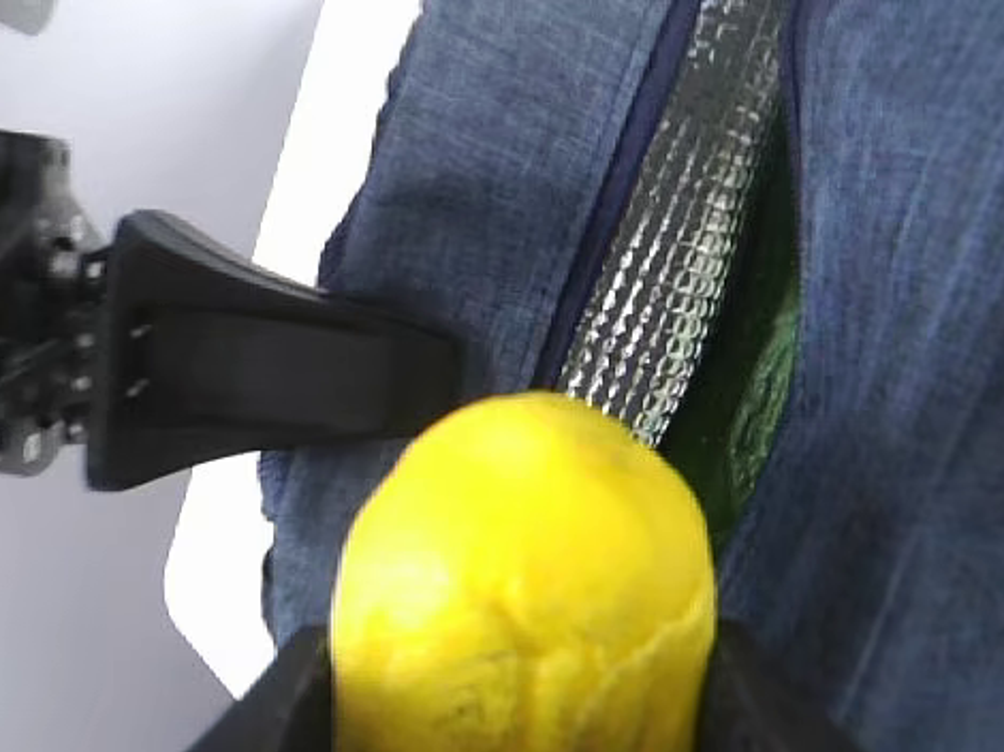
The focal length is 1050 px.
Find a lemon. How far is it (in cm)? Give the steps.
Pixel: (524, 603)
Opposite edges: (332, 646), (697, 707)
Size in pixels = sqrt((697 - 332)^2 + (707 - 646)^2) = 370 px
True size ≈ 3.7 cm
Distance from the camera = focal length * true size / size in pixels = 1050 * 3.7 / 370 = 10.5 cm
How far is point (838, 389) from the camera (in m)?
0.14
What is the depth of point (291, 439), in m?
0.20
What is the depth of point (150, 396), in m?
0.19
